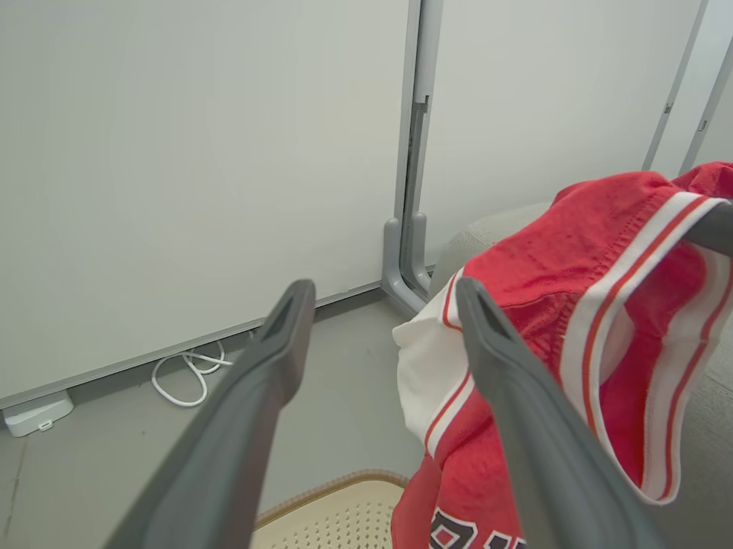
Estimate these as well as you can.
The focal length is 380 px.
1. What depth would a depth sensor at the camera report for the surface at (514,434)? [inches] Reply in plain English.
The surface at (514,434) sits about 2.5 inches away.
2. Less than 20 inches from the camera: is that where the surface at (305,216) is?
No.
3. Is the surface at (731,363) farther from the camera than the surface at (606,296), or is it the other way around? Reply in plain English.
The farther one is the surface at (731,363).
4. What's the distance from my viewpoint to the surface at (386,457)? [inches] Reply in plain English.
24.5 inches or so.
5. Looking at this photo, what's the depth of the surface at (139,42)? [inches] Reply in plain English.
Roughly 19.4 inches from the viewpoint.
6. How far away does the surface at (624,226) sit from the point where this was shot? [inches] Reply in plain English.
About 6.1 inches.
